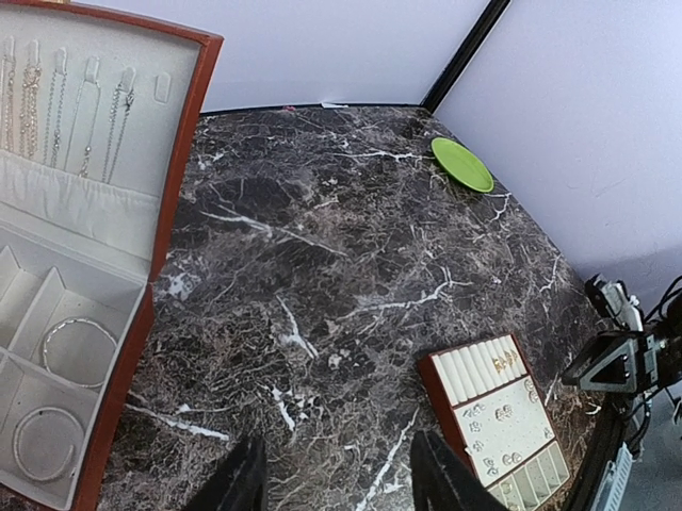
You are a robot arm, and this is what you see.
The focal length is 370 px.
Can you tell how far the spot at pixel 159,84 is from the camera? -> around 0.176 m
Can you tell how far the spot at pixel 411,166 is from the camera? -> around 0.610 m
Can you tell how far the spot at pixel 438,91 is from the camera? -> around 0.844 m
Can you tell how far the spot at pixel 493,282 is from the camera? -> around 0.509 m
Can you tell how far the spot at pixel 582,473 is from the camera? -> around 0.357 m
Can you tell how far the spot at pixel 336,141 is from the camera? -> around 0.560 m
